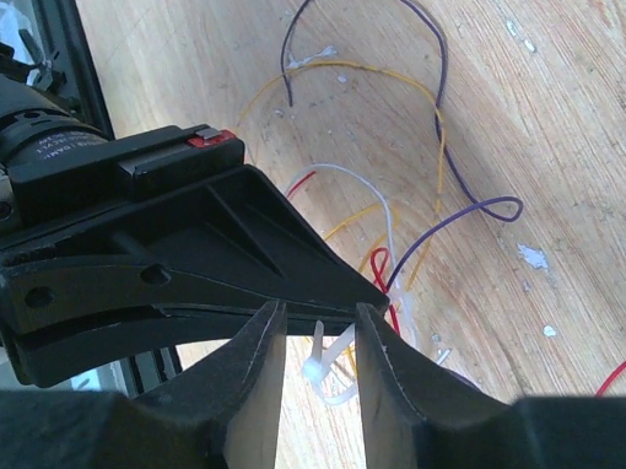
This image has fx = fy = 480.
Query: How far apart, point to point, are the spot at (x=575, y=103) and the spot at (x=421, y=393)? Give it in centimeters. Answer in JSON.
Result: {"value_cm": 20.0}
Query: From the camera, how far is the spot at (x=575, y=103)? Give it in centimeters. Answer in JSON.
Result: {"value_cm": 22.3}
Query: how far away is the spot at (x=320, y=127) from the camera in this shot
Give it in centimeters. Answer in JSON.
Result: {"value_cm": 30.9}
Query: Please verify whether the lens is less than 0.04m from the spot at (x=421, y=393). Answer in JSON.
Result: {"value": false}
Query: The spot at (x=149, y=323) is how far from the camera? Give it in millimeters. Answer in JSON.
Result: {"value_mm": 165}
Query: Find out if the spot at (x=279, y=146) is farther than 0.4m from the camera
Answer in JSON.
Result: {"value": false}
